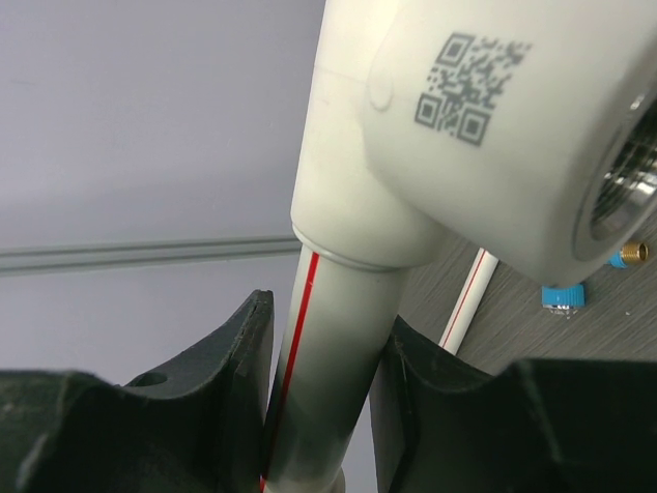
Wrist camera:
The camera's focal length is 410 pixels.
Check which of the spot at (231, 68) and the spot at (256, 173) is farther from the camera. spot at (256, 173)
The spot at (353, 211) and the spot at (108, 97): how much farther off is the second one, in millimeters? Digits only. 400
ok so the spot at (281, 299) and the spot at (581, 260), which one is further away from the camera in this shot spot at (281, 299)
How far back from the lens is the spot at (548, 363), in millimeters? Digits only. 36
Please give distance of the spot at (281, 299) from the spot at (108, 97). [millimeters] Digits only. 403
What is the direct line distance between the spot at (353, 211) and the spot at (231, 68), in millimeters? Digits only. 508
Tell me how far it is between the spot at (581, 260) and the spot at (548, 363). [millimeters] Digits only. 37
